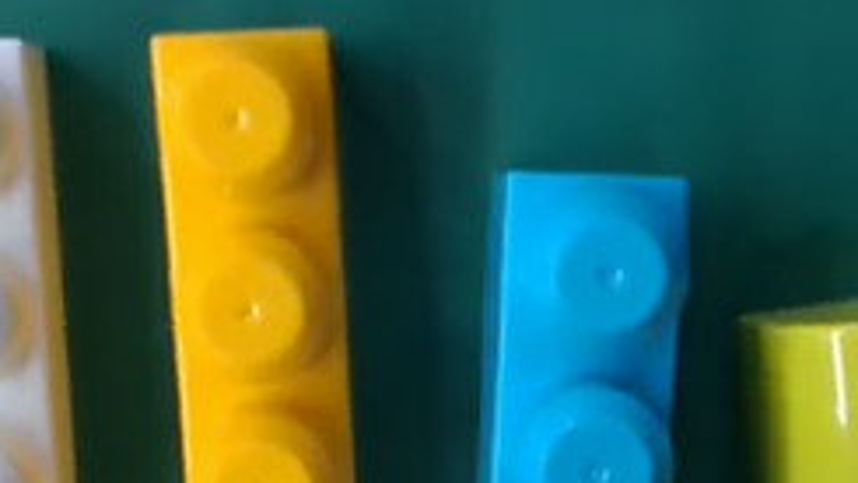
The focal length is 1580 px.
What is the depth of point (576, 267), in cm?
25.4
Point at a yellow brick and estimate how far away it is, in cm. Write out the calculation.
Position in the image: (243, 82)
Endpoints: (181, 386), (345, 373)
Size in the image = √((345 - 181)² + (386 - 373)²) = 165 px
Actual size ≈ 3.0 cm
Distance from the camera = focal length × actual size / size in the image = 1580 × 3.0 / 165 = 28.7 cm
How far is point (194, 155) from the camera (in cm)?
26.8
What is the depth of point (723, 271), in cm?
31.3
